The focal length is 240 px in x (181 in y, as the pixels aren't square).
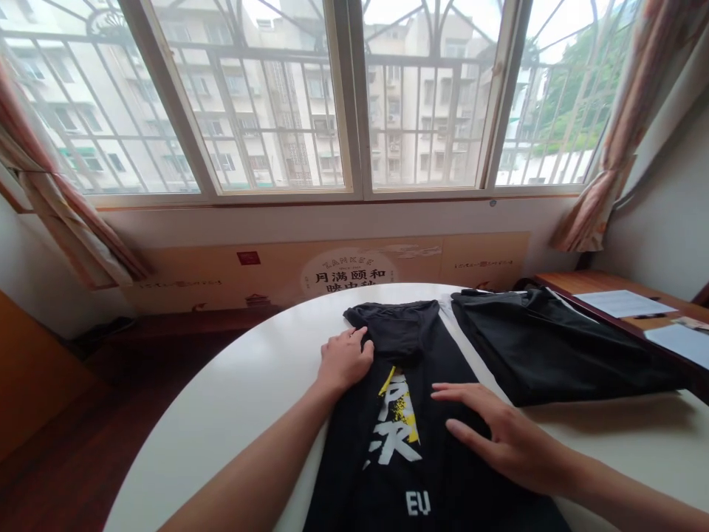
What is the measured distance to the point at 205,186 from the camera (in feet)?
3.928

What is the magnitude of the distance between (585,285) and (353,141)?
1.553m

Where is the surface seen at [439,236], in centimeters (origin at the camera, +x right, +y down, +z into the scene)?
(53.2, -24.8, 141.7)

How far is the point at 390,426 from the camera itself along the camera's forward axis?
308 millimetres

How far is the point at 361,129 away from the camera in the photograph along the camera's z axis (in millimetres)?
1104

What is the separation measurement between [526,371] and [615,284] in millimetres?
1469

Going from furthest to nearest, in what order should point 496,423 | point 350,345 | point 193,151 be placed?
point 193,151, point 350,345, point 496,423

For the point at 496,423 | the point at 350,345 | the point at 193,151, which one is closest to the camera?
the point at 496,423

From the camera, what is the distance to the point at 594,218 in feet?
3.983

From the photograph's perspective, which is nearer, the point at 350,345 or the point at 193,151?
the point at 350,345

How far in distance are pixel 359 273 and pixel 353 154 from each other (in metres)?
0.847

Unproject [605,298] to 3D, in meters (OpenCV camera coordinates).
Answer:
(1.162, 0.200, 0.954)

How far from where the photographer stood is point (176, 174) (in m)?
1.631

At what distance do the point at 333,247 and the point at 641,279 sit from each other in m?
1.747

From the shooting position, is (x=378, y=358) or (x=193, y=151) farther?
(x=193, y=151)

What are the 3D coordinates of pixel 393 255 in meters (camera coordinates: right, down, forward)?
(0.245, -0.084, 1.414)

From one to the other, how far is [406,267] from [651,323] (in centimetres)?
111.1

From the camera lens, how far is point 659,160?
981 mm

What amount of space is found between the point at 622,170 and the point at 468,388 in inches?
67.82

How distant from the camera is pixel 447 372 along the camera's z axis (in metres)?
0.382

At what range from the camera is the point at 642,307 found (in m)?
0.871

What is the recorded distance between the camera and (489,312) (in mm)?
460
